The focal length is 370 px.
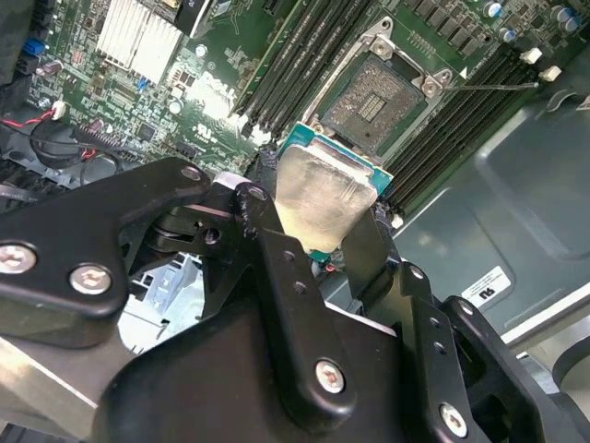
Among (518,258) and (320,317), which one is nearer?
(320,317)

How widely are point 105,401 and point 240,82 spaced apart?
0.796ft

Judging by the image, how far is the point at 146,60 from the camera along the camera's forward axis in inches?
9.67

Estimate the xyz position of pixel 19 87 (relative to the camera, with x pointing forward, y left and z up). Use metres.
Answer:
(0.253, 0.191, 0.093)

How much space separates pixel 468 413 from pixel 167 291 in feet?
0.90

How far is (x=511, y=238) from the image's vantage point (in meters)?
0.22

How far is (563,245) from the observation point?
193 millimetres

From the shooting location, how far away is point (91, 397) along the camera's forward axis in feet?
0.18

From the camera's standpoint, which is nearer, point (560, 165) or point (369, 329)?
point (369, 329)

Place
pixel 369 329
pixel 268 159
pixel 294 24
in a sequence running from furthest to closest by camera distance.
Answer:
1. pixel 294 24
2. pixel 268 159
3. pixel 369 329

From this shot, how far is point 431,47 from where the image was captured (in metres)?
0.24

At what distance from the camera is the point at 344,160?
0.461ft

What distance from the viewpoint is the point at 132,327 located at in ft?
0.96

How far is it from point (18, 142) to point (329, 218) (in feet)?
0.85

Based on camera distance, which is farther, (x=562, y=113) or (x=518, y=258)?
(x=562, y=113)

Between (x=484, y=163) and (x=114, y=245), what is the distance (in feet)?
0.91

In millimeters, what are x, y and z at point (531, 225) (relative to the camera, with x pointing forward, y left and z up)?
(216, -142, -3)

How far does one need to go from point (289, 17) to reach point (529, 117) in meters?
0.18

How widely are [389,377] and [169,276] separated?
27.2 centimetres

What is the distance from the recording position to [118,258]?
6.7cm

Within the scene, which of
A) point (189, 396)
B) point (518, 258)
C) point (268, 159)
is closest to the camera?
point (189, 396)

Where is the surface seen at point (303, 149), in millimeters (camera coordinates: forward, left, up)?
(135, -4, 26)

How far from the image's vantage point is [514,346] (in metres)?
0.19
